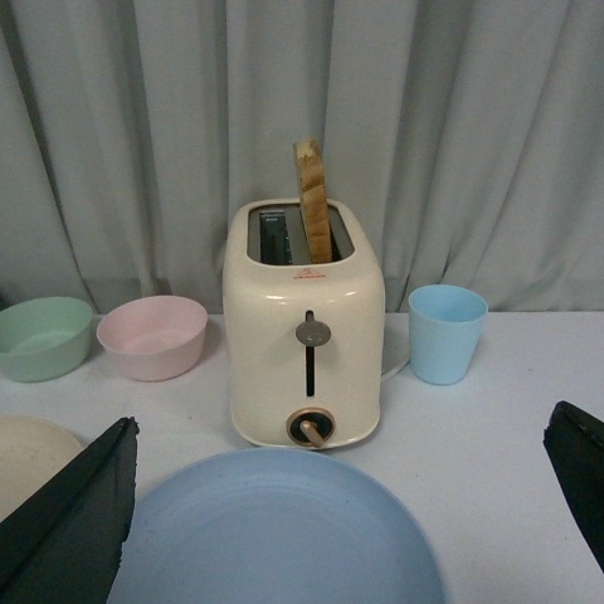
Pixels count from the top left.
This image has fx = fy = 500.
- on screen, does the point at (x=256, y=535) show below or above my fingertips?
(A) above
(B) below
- (B) below
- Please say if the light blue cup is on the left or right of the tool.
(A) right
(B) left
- (A) right
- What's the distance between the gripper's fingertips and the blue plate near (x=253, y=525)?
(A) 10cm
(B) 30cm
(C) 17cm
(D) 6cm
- (B) 30cm
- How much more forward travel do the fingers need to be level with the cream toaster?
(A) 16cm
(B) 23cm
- (B) 23cm
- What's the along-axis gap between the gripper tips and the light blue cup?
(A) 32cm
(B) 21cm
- (A) 32cm
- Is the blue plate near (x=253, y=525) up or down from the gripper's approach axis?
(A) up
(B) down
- (B) down
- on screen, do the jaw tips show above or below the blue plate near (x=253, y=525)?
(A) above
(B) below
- (A) above
